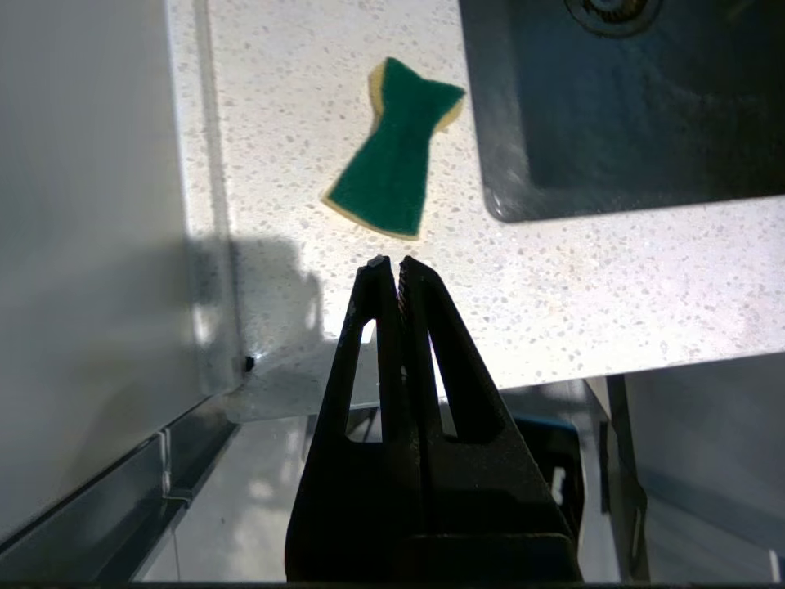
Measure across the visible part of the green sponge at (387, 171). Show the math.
Actual size ~ 9.3 cm
Endpoints: (367, 226), (422, 79)
Apparent size = sqrt((422 - 367)**2 + (226 - 79)**2) = 157 px
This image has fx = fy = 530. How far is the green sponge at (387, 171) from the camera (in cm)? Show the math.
Distance = focal length * actual size / apparent size = 530 * 9.3 / 157 = 31.4 cm
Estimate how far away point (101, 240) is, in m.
0.165
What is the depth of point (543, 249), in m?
0.324
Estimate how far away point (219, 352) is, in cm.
26.2
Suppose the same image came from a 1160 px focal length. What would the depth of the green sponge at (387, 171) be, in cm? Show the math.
Distance = focal length * actual size / apparent size = 1160 * 9.3 / 157 = 68.7 cm
